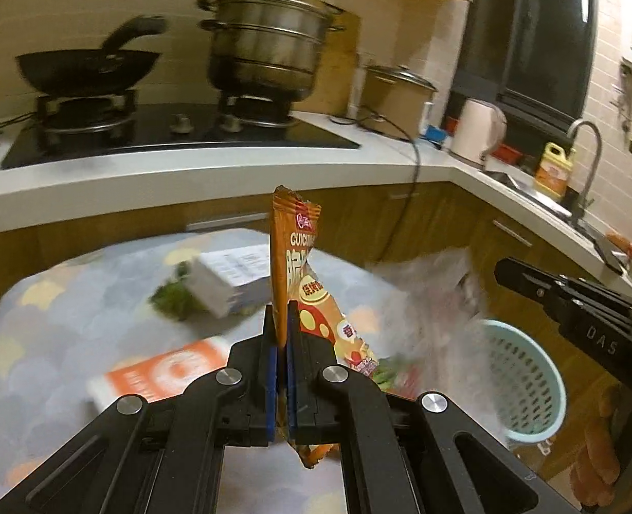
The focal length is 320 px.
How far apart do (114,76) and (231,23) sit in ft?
0.928

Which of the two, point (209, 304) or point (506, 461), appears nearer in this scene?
point (506, 461)

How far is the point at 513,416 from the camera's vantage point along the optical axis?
1.618 ft

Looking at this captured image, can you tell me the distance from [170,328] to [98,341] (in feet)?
0.254

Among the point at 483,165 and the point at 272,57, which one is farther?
the point at 483,165

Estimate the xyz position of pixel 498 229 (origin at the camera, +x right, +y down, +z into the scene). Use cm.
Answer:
(54.7, -7.2, 83.0)

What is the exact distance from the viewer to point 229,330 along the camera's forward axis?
31.6 cm

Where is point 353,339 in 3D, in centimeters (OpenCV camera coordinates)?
(2.0, 4.2, 15.9)

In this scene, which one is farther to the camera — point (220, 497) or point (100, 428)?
point (220, 497)

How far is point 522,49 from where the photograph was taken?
3.333 ft

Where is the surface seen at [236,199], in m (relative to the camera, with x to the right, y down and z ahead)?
(-0.121, -0.087, 0.467)

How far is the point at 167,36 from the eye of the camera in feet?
2.145

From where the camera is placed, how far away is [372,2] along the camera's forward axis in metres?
0.985

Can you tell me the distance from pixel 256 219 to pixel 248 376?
444 millimetres

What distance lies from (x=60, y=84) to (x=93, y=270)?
35.1 cm

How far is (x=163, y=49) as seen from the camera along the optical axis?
0.671 m

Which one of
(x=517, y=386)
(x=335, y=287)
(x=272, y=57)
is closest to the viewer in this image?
(x=335, y=287)

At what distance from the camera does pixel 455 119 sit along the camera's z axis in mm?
1375

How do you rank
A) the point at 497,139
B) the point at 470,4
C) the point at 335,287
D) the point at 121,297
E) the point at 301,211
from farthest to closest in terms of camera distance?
the point at 470,4, the point at 497,139, the point at 335,287, the point at 121,297, the point at 301,211

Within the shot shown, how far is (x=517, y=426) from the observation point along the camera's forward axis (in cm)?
46.6

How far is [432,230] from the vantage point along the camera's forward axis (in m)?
1.004

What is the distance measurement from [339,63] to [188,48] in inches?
22.81

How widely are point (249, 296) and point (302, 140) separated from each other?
0.408 meters
